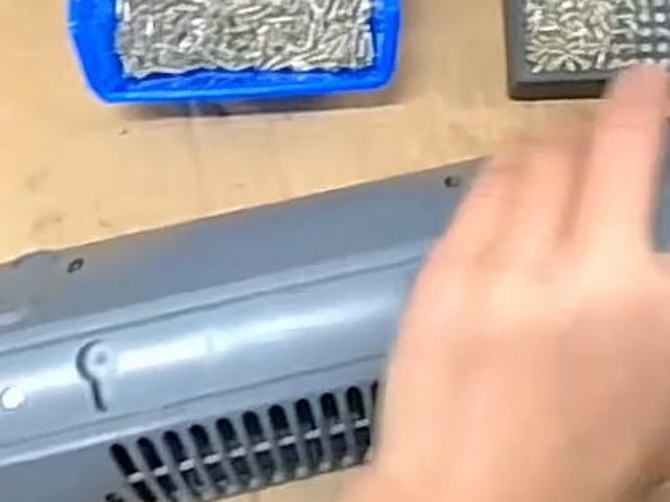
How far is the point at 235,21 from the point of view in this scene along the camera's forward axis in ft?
1.136

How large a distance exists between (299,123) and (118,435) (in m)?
0.138

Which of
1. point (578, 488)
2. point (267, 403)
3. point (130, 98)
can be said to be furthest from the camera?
point (130, 98)

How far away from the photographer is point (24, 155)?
35.3 cm

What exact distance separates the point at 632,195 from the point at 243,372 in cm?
11.2

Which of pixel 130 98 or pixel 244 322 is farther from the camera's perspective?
pixel 130 98

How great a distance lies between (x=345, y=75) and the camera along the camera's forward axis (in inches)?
13.23

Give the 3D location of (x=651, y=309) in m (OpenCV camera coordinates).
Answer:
(0.075, 0.014, 0.227)

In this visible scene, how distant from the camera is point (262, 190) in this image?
35.4 centimetres

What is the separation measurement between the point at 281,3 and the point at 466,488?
0.637 feet

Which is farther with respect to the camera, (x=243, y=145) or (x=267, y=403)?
(x=243, y=145)

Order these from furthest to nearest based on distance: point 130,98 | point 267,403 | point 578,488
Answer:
1. point 130,98
2. point 267,403
3. point 578,488

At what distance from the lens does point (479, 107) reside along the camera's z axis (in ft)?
1.158

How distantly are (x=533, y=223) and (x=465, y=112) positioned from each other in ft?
0.391

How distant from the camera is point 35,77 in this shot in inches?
14.15

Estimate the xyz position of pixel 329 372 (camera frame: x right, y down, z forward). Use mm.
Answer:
(-1, 32, 267)

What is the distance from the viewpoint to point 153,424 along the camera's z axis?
26.5cm

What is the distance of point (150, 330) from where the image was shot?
0.267m

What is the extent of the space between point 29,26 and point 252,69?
9.0 centimetres

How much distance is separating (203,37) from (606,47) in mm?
147

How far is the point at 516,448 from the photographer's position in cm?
22.5

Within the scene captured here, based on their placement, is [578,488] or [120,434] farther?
[120,434]

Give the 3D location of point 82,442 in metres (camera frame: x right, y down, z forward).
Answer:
(-0.066, 0.050, 0.264)
